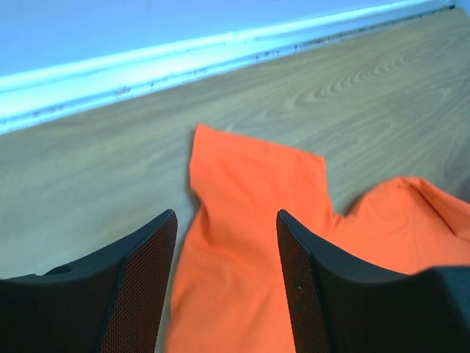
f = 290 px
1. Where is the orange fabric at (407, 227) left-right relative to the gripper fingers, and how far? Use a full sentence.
Taken left-right from the claw, the orange fabric is located 22.6 cm to the right.
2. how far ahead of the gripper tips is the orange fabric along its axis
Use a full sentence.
The gripper's remaining advance to be level with the orange fabric is 10.3 cm.
